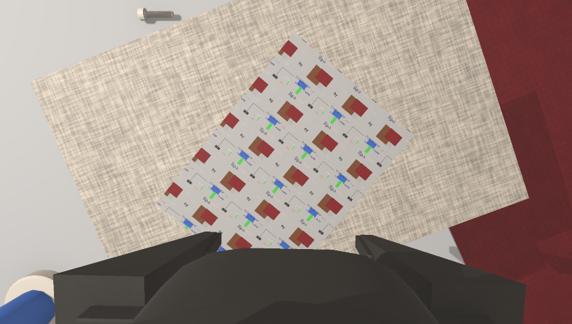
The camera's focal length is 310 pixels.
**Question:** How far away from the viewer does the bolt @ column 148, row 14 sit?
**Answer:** Close to 39.3 centimetres.

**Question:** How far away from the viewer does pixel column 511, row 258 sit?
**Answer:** Close to 133.1 centimetres.

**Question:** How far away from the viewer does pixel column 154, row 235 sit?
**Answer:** Close to 42.7 centimetres.

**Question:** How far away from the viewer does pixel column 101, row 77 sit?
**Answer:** Close to 40.9 centimetres.

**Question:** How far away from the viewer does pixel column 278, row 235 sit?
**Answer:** Close to 42.6 centimetres.

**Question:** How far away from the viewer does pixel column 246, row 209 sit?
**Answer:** Close to 42.3 centimetres.

